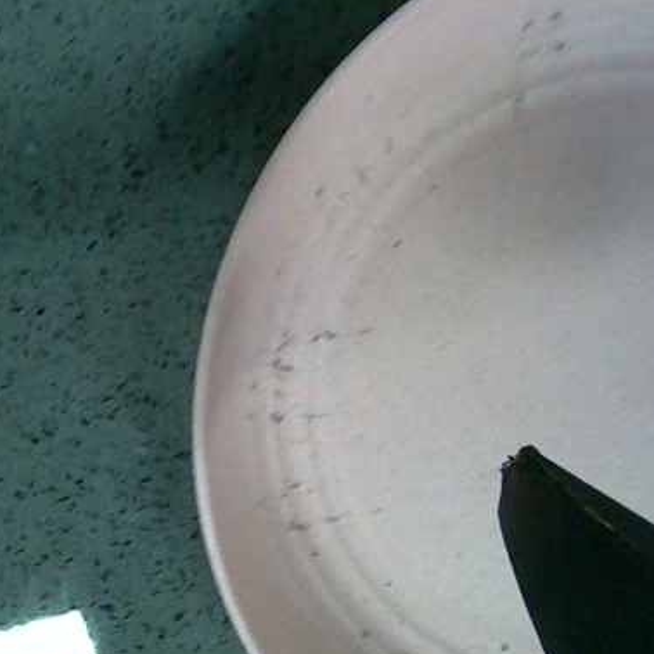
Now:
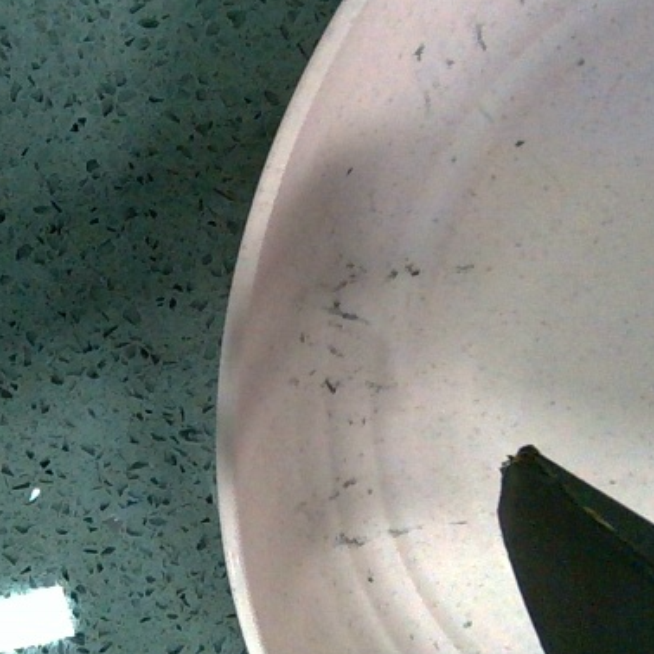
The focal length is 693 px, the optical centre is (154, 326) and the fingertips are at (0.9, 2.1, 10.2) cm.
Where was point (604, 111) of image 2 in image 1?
[453, 219]
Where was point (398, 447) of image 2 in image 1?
[328, 458]
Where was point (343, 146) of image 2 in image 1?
[272, 258]
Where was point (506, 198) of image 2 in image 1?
[391, 281]
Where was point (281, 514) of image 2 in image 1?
[246, 509]
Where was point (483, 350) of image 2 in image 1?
[382, 387]
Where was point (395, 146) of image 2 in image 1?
[310, 252]
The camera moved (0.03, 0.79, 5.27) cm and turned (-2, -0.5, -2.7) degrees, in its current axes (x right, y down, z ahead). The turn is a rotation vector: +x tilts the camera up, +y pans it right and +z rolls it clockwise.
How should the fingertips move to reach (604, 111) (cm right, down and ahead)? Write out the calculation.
In image 1: (453, 219)
Lens distortion: small
Without the rotation = (453, 219) rotated by (2, 0.5, 2.7) degrees = (467, 208)
Shift in x = 467 − 604 = -137 px
Pixels from centre = 467 − 154 = 313 px
Depth = (focal length × move right − pixels from centre × move ahead) / shift = (693 × 0.03 − 313 × 5.27) / (-137) = (20.79 − 1649.51) / (-137) = -1628.72 / (-137) = 11.9 cm
Right of the camera = (x − centre x) × depth / focal length = (604 − 154) × 11.9 / 693 = 7.7 cm
Down from the camera = (y − centre y) × depth / focal length = (111 − 326) × 11.9 / 693 = -3.7 cm
From the fingertips = (right, down, depth) − fingertips = (7.7, -3.7, 11.9) − (0.9, 2.1, 10.2) = (6.8, -5.8, 1.7) cm
Between the fingers? no
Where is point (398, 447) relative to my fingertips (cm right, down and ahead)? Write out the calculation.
In image 1: (328, 458)
Lens distortion: small
Without the rotation = (328, 458) rotated by (2, 0.5, 2.7) degrees = (328, 441)
Shift in x = 328 − 398 = -70 px
Pixels from centre = 328 − 154 = 174 px
Depth = (focal length × move right − pixels from centre × move ahead) / shift = (693 × 0.03 − 174 × 5.27) / (-70) = (20.79 − 916.98) / (-70) = -896.19 / (-70) = 12.8 cm
Right of the camera = (x − centre x) × depth / focal length = (398 − 154) × 12.8 / 693 = 4.5 cm
Down from the camera = (y − centre y) × depth / focal length = (447 − 326) × 12.8 / 693 = 2.2 cm
From the fingertips = (right, down, depth) − fingertips = (4.5, 2.2, 12.8) − (0.9, 2.1, 10.2) = (3.6, 0.1, 2.6) cm
Between the fingers? no
